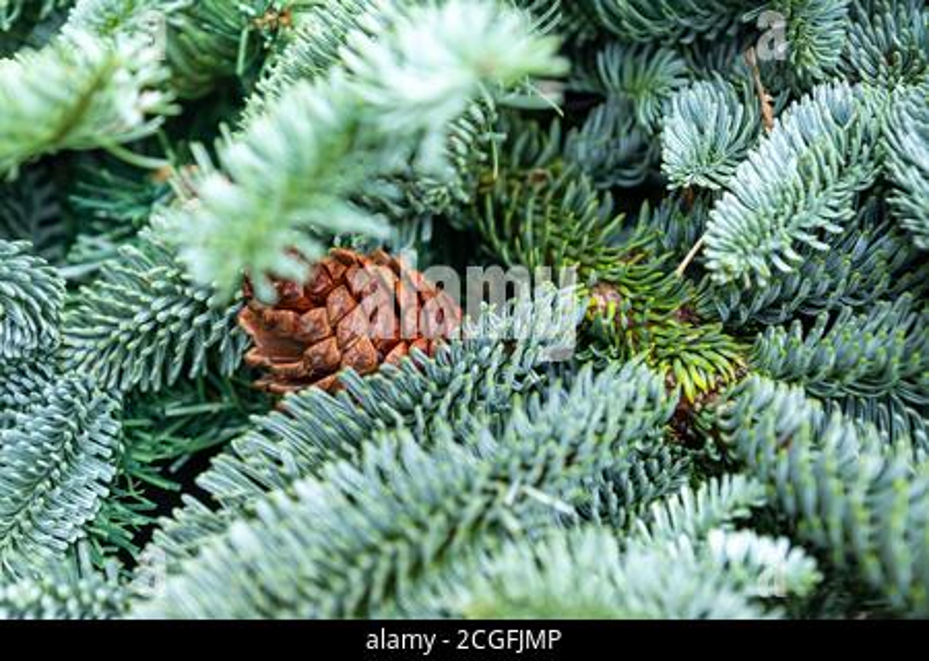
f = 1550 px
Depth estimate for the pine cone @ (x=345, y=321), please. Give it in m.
It's about 0.441 metres away.

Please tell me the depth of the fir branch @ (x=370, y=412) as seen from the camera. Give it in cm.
Estimated at 42.0 centimetres.

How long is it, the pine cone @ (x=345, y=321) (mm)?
Looks like 60 millimetres.

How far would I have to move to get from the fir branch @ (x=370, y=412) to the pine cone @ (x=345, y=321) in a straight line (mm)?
About 33 millimetres, straight-line.

